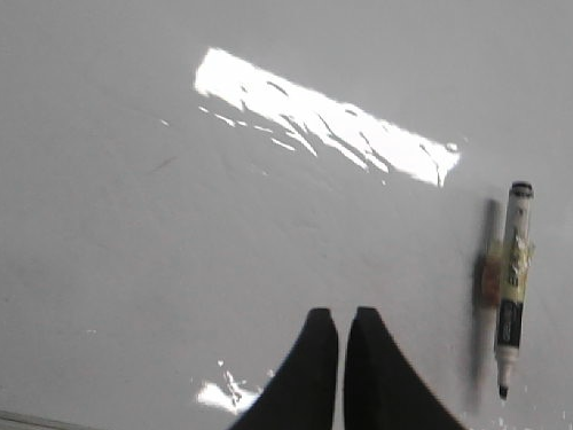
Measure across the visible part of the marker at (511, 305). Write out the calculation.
Actual size ≈ 13.1 cm
Opposite edges: (503, 398), (523, 182)
Apparent size = sqrt((523 - 503)^2 + (398 - 182)^2) = 217 px
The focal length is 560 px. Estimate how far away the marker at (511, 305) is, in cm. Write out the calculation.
Distance = focal length * actual size / apparent size = 560 * 13.1 / 217 = 33.8 cm
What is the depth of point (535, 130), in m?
0.41
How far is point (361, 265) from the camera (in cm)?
32.8
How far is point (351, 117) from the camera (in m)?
0.34
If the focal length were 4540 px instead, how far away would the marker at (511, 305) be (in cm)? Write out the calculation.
Distance = focal length * actual size / apparent size = 4540 * 13.1 / 217 = 274.1 cm
